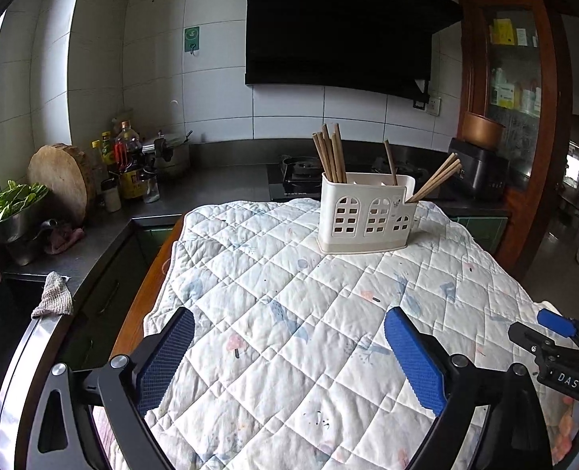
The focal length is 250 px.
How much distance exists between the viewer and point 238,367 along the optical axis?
256 mm

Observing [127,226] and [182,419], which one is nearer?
[182,419]

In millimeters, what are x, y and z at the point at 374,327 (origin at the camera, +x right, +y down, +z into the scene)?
(118, 128, 309)

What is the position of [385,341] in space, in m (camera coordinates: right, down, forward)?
(0.127, 0.141, 0.287)

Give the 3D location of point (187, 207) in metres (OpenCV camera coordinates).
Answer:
(-0.308, -0.085, 0.696)

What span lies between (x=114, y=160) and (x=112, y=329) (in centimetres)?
57.9

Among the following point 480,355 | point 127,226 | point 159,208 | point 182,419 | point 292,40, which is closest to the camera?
point 182,419

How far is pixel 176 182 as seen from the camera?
89.5 cm

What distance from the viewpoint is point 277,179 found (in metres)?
0.90

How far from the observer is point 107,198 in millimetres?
653

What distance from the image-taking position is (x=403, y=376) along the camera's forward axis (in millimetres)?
237

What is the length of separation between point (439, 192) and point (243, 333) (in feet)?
3.10

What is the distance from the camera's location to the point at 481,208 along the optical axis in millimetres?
790

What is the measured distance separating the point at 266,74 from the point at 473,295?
1038 millimetres

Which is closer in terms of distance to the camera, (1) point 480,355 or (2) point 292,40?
(1) point 480,355

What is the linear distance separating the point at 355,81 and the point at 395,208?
0.81m

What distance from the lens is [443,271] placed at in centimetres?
41.3

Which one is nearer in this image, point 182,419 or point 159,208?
point 182,419

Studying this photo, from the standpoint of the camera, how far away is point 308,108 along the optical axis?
1.03 metres

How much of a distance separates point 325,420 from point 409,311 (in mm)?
212

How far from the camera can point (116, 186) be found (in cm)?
67.4

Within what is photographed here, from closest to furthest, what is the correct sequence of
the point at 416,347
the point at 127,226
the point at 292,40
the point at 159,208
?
the point at 416,347 → the point at 127,226 → the point at 159,208 → the point at 292,40

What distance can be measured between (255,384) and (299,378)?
0.167 ft
